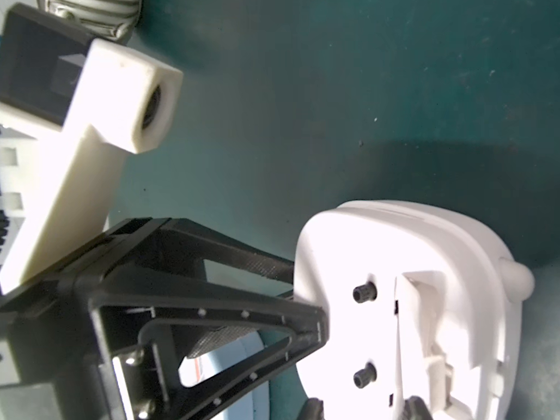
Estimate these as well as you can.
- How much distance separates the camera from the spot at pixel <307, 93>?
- 210mm.
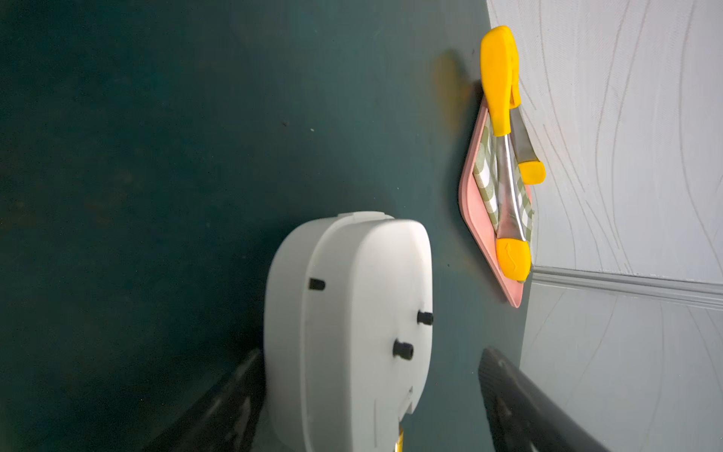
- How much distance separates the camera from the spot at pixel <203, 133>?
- 98mm.
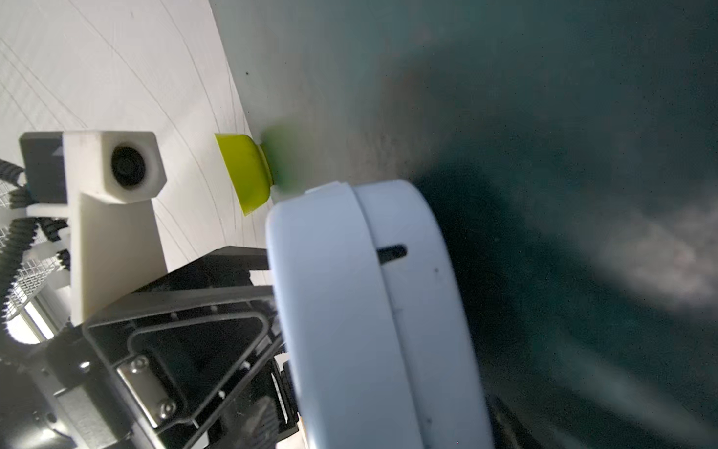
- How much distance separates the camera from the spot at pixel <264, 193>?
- 448mm.
